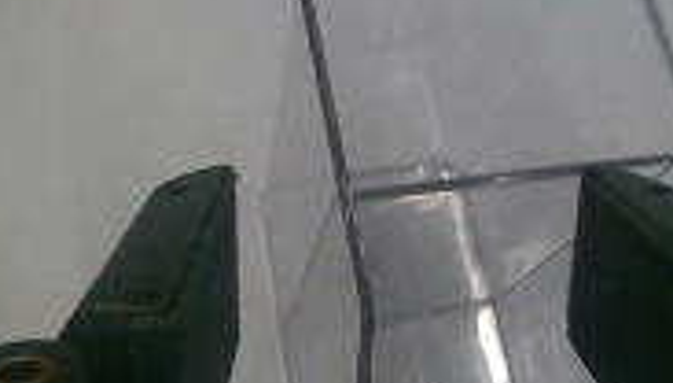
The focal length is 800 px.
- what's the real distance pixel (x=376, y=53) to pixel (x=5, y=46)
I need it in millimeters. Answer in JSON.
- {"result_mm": 106}
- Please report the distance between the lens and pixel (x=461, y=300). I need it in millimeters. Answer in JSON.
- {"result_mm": 217}
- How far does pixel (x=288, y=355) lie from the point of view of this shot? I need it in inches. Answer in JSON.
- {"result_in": 8.0}
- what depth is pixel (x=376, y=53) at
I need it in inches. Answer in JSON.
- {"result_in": 9.5}
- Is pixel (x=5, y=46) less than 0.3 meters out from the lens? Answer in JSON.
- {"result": true}
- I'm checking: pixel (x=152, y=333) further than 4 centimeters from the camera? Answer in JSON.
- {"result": true}
